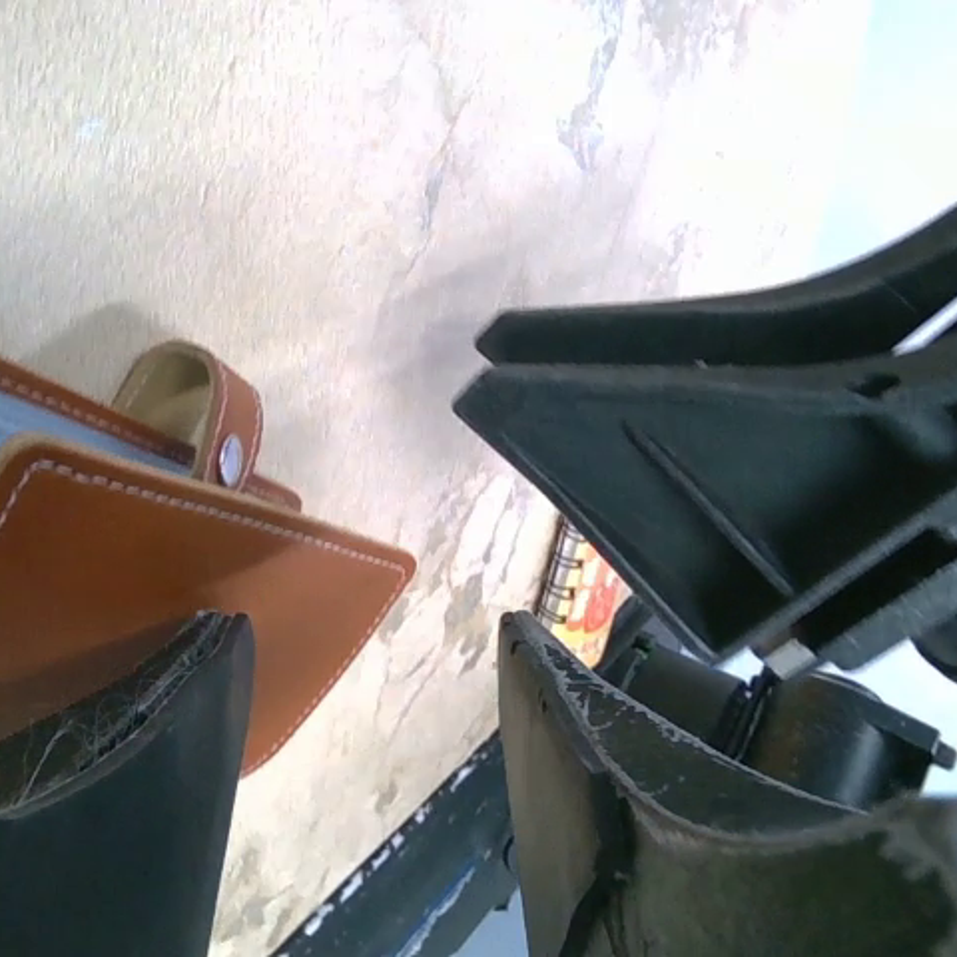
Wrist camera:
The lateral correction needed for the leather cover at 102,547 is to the left.
